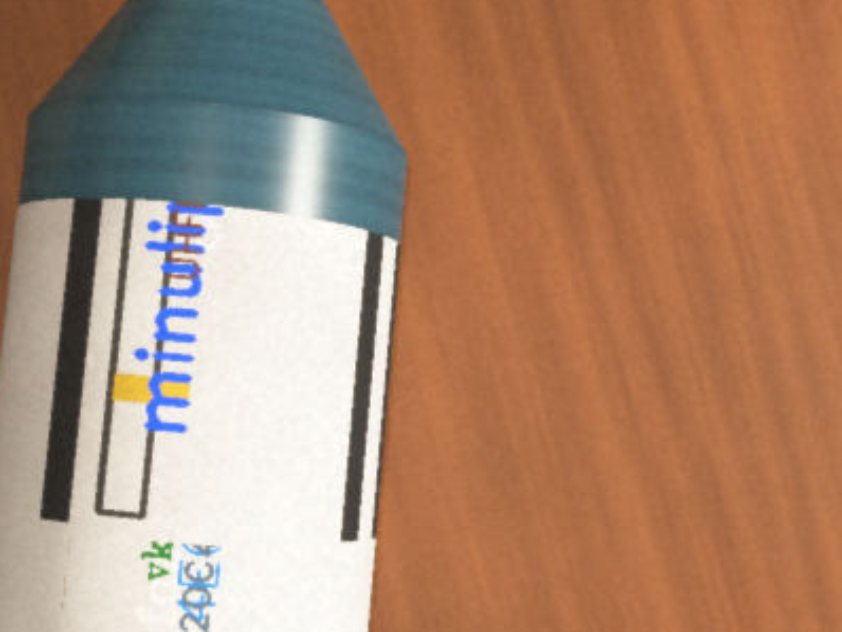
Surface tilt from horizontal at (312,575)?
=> about 44°
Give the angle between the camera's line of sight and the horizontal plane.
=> about 85°
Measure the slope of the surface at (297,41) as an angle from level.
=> about 45°
